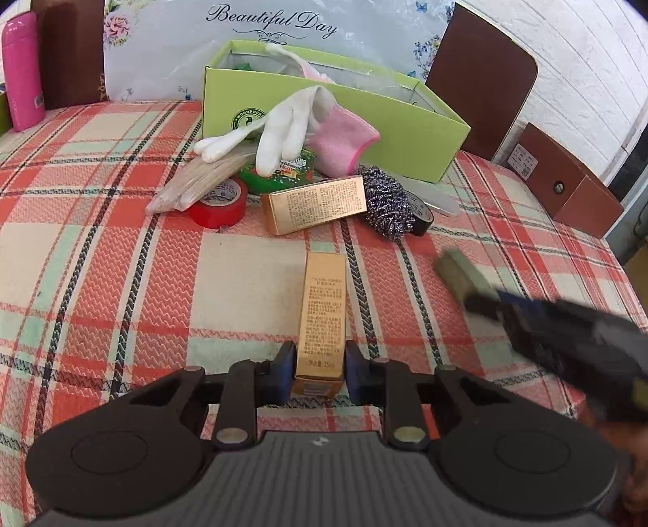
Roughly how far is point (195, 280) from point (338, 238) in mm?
115

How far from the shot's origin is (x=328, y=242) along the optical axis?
234 mm

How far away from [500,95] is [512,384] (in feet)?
1.55

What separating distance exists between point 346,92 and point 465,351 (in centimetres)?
24.1

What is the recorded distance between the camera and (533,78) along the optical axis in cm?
35.1

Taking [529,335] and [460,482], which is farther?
[529,335]

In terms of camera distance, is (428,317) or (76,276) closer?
(76,276)

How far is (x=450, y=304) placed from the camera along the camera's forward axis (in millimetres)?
230

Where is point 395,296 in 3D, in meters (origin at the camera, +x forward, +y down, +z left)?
(0.218, 0.016, -0.056)

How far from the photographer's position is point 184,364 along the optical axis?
149 mm

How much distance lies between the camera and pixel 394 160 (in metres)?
0.31

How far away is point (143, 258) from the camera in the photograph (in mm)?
182

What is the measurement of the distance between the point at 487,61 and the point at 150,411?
22.15 inches

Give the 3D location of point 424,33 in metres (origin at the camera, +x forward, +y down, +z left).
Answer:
(0.309, -0.345, -0.149)

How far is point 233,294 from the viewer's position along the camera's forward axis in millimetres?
186

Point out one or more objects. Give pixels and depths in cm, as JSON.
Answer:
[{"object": "green box", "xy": [405, 134], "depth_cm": 28.0}, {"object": "gold carton", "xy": [321, 316], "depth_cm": 14.3}]

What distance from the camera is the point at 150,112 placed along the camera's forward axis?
0.982ft

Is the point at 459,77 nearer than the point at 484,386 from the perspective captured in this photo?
No
